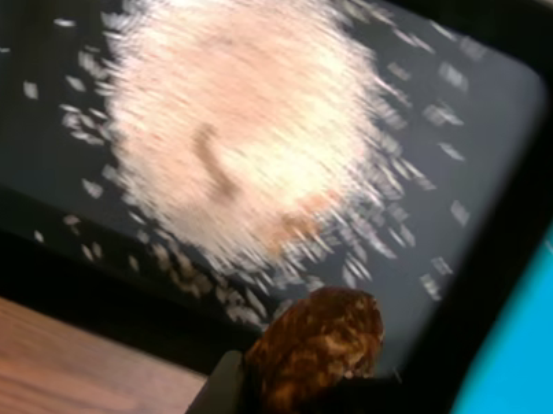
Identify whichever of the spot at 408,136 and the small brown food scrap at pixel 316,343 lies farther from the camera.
The spot at 408,136 is the farther one.
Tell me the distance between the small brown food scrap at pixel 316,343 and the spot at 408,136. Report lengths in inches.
approx 5.7 in
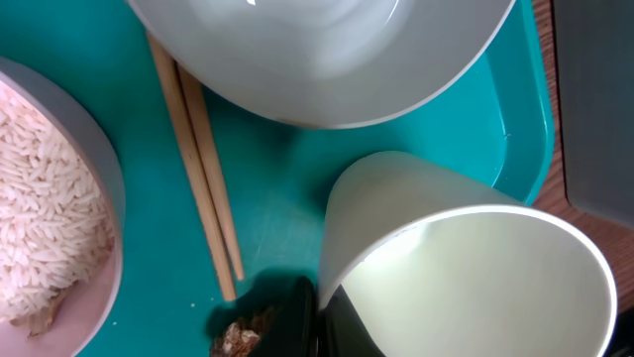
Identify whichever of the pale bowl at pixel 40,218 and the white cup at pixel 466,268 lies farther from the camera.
The white cup is the farther one.
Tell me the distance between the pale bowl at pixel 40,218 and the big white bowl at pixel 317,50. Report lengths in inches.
approx 4.7 in
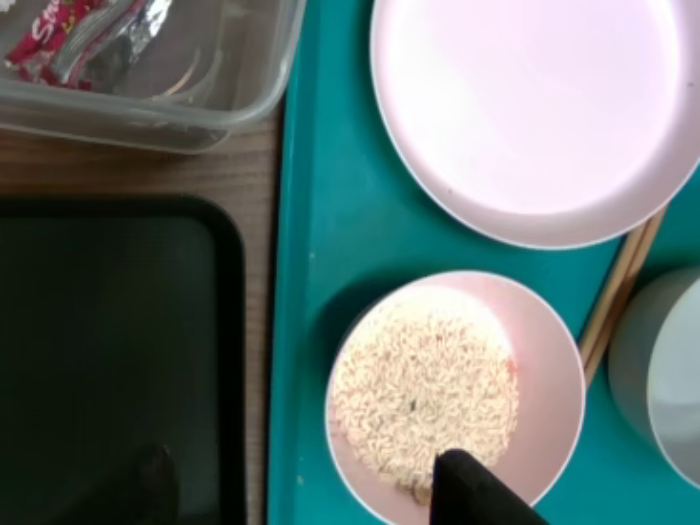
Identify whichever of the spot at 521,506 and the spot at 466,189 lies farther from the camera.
The spot at 466,189 is the farther one.
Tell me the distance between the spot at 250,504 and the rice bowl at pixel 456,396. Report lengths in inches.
approx 4.5 in
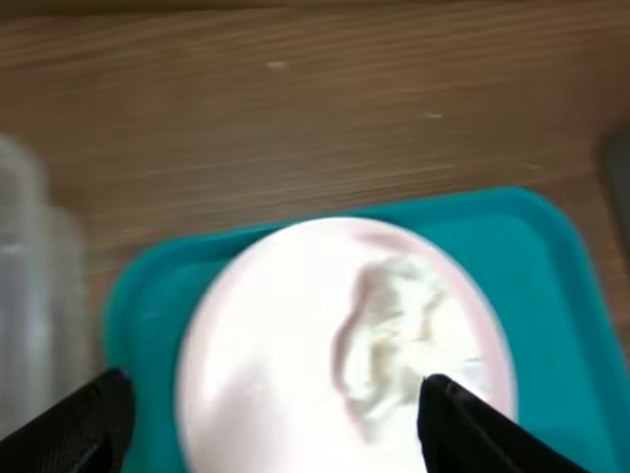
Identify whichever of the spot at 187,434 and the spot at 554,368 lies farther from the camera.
The spot at 554,368 is the farther one.
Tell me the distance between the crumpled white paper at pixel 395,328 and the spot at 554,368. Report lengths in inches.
approx 4.5 in
